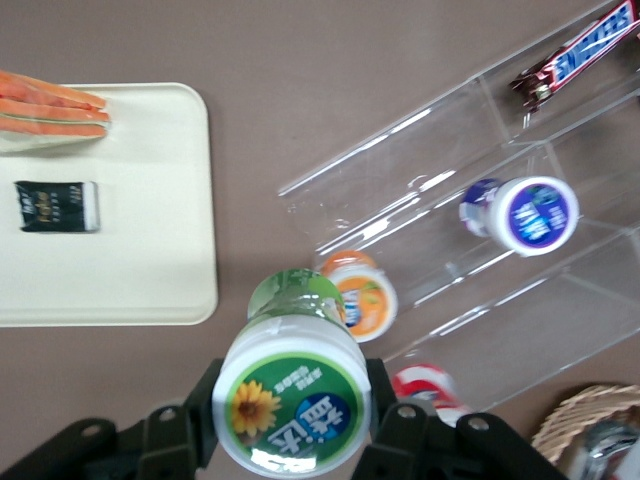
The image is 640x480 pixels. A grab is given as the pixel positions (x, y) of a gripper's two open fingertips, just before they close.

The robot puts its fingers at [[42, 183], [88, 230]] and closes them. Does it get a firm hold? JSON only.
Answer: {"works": false, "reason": "too_narrow"}

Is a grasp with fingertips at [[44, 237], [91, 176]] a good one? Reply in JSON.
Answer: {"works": true}

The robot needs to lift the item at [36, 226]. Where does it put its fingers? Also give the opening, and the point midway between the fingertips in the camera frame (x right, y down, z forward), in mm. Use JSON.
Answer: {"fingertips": [[62, 173], [67, 240]], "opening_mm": 74, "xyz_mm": [-288, -37, 425]}

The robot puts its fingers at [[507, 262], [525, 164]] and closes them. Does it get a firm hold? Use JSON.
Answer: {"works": true}

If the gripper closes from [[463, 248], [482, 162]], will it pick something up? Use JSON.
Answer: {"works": false, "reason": "slips"}

